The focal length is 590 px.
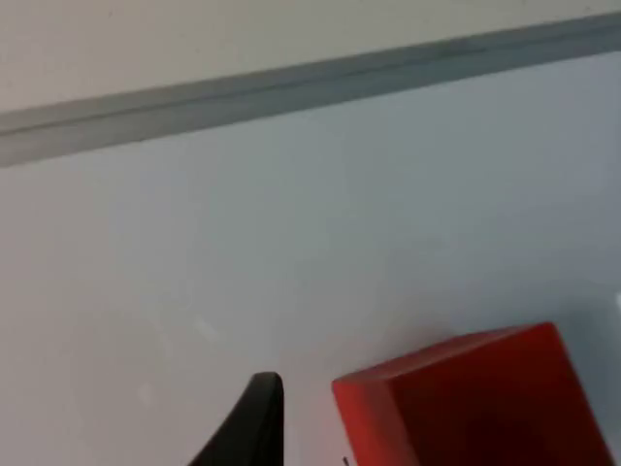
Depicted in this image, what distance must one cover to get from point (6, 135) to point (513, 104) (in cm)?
19.0

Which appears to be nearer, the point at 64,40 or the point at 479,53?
the point at 64,40

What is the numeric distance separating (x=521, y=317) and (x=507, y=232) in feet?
0.108

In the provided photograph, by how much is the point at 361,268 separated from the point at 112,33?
12.1cm

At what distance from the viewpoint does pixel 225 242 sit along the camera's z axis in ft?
0.652

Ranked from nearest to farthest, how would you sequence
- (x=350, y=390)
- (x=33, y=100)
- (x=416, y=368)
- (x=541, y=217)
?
(x=416, y=368)
(x=350, y=390)
(x=33, y=100)
(x=541, y=217)

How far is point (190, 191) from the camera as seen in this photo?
200 millimetres

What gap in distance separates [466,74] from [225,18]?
9.9cm

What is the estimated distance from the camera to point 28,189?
7.36 inches

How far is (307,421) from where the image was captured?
19.0 cm

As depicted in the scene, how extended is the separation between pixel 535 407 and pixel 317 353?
71 mm

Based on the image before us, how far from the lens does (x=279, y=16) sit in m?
0.233

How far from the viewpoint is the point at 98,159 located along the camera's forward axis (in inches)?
7.69

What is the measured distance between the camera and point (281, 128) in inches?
8.51

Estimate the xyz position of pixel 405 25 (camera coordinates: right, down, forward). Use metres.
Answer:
(0.038, -0.090, 0.247)

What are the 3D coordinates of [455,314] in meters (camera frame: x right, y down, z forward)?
(0.051, 0.025, 0.213)

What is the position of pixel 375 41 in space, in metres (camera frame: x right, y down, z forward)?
(0.025, -0.081, 0.239)

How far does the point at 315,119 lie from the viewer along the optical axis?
22.1cm

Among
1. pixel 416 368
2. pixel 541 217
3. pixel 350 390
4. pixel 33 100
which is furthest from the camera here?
pixel 541 217

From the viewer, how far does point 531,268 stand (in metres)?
0.227

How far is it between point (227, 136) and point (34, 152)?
0.062 meters

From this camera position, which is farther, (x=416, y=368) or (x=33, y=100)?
(x=33, y=100)

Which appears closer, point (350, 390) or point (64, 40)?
point (350, 390)
